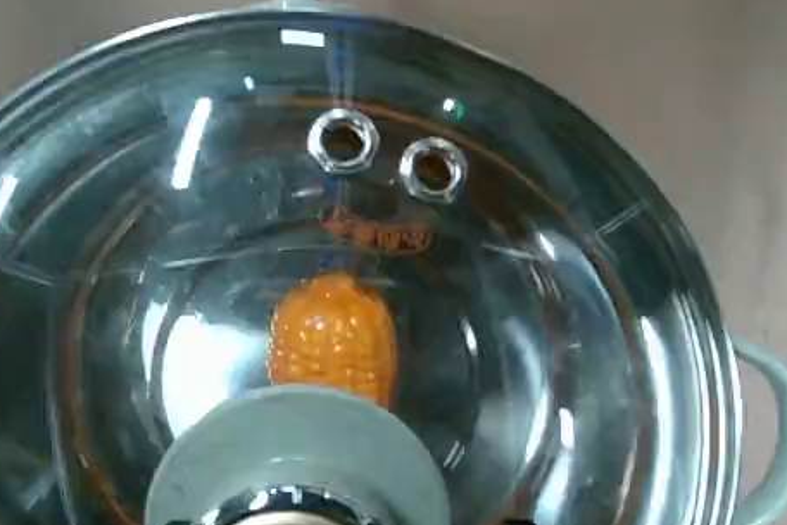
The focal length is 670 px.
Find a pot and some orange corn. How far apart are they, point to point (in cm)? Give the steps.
Pot: at (80, 282), depth ≈ 20.4 cm
Orange corn: at (332, 332), depth ≈ 20.4 cm
Difference across the image ≈ 7.9 cm
Depth difference = 20.4 - 20.4 = 0.0 cm
Total distance = √(difference across the image² + depth difference²) = √(7.9² + 0.0²) = 7.9 cm
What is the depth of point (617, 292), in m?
0.192
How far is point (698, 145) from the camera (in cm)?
30.6
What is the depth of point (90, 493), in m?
0.220
